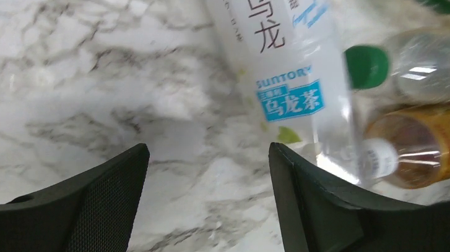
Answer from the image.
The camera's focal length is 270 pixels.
If the photo were mistakenly rotated 180 degrees and then flipped left-to-right, which side of centre would the bottle at pixel [419, 70] be on, left or right?
right
If someone said the camera shows the bottle at pixel [419, 70] on the gripper's left, would you agree or disagree?
disagree
